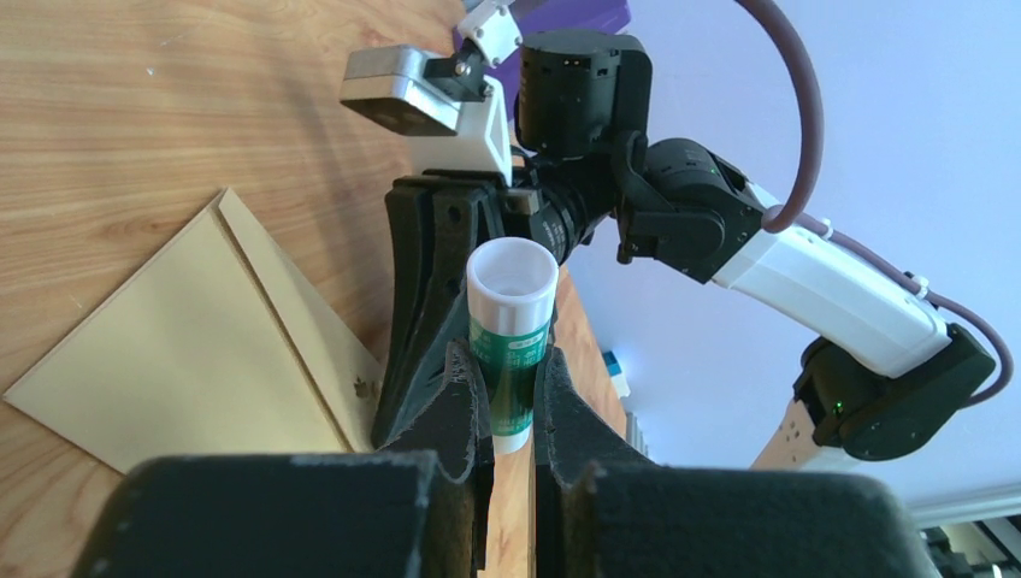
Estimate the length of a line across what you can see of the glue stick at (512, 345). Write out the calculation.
Actual span ≈ 1.7 cm
Edges: (471, 345), (546, 345)
Apparent span = 546 − 471 = 75 px
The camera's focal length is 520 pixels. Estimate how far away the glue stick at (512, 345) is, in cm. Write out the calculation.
Distance from the camera = focal length × actual span / apparent span = 520 × 1.7 / 75 = 11.8 cm
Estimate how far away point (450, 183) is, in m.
0.234
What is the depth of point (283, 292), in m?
0.226
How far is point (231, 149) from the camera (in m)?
0.226
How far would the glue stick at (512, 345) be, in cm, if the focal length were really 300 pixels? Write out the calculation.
Distance from the camera = focal length × actual span / apparent span = 300 × 1.7 / 75 = 6.8 cm
